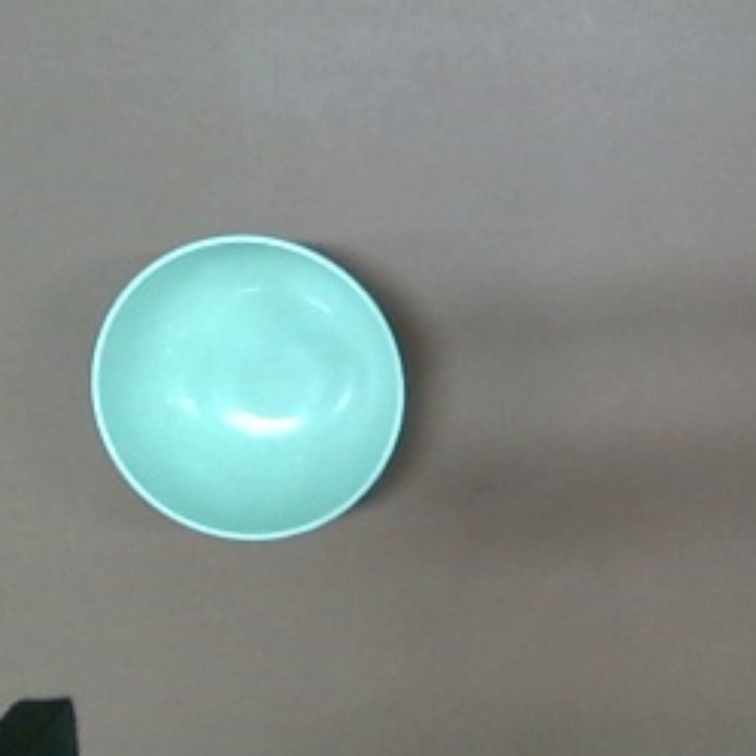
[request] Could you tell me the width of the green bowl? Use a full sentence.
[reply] The breadth of the green bowl is about 13.5 cm.
